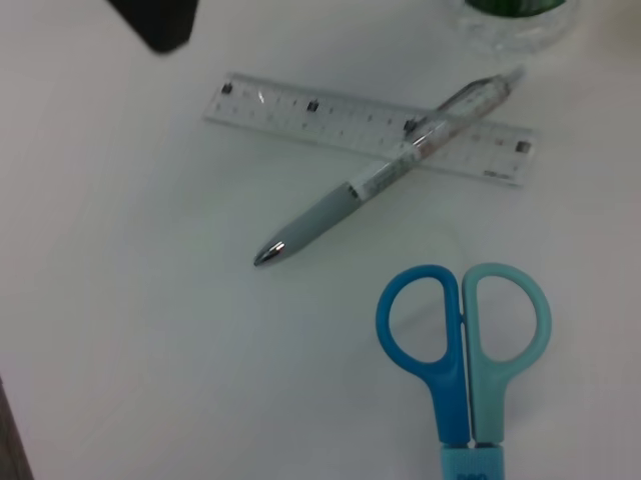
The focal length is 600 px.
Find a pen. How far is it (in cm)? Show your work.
Location: (428, 134)
Edge pixels: (254, 260), (506, 74)
Size in pixels = √((506 − 254)² + (260 − 74)²) = 313 px
Actual size ≈ 14.4 cm
Distance from the camera = focal length × actual size / size in pixels = 600 × 14.4 / 313 = 27.6 cm
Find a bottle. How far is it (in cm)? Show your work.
Location: (497, 25)
Edge pixels: (456, 27), (570, 27)
Size in pixels = 570 − 456 = 114 px
Actual size ≈ 5.1 cm
Distance from the camera = focal length × actual size / size in pixels = 600 × 5.1 / 114 = 26.8 cm
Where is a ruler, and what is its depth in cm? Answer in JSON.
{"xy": [495, 152], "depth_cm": 27.1}
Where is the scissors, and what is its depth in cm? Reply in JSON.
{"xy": [479, 462], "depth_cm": 19.5}
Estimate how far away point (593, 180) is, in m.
0.258
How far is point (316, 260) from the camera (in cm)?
27.3
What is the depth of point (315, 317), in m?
0.265
